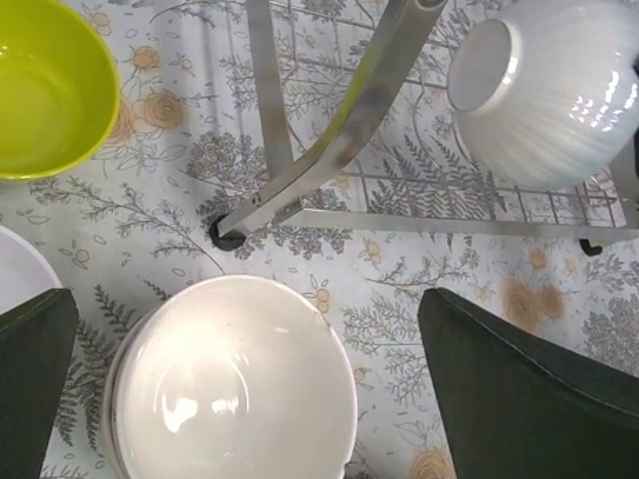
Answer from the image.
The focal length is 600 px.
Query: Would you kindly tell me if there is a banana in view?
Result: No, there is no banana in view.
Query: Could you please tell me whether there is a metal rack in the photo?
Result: Yes, there is a metal rack in the photo.
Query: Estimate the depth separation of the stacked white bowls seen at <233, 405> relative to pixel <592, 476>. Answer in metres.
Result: Close to 0.238 m.
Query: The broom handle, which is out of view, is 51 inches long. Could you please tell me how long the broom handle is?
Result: 51 inches
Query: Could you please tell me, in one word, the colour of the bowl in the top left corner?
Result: Green
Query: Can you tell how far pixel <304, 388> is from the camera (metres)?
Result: 0.305 m from the camera.
